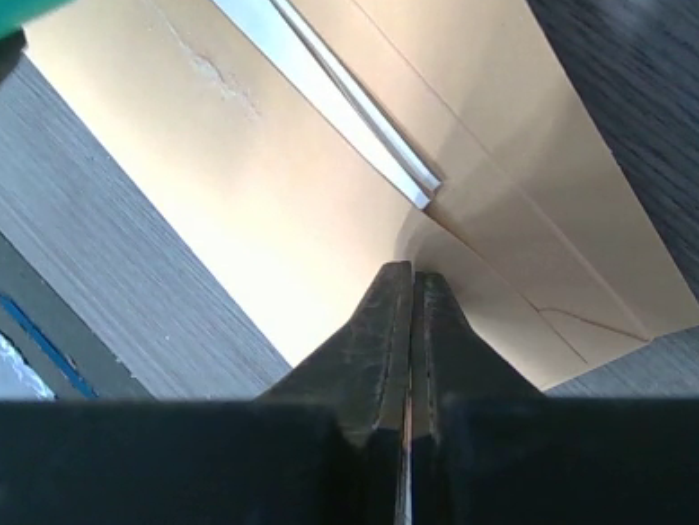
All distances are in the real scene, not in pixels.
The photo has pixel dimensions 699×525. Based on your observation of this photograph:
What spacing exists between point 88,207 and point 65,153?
2.1 centimetres

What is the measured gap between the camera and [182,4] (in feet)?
0.51

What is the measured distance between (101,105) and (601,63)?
156 millimetres

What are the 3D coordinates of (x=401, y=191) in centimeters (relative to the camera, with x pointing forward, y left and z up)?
(14.0, -1.1, 1.4)

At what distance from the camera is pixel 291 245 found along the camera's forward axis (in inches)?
7.01

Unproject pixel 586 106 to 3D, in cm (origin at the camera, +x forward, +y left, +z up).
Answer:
(10.4, -3.7, 2.4)

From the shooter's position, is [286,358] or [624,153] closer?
[624,153]

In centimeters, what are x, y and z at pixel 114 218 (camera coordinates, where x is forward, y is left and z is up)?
(24.6, 7.9, 1.5)

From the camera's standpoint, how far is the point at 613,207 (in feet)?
0.36

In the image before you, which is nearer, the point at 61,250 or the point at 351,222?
the point at 351,222

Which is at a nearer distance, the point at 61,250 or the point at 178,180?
the point at 178,180

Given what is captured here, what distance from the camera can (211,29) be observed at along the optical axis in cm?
15.4

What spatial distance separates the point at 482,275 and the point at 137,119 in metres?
0.11

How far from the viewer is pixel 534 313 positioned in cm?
13.4

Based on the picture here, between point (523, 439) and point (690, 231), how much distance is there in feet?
0.28

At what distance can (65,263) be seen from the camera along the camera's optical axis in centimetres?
30.2

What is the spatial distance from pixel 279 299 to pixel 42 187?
13.1 cm

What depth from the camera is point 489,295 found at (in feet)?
0.46

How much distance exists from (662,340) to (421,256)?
51mm

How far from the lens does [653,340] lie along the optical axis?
0.390 ft

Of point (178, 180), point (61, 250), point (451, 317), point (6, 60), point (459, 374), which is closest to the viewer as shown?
point (459, 374)

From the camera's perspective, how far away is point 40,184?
0.901 ft

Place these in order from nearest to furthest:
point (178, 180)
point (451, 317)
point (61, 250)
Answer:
point (451, 317) → point (178, 180) → point (61, 250)
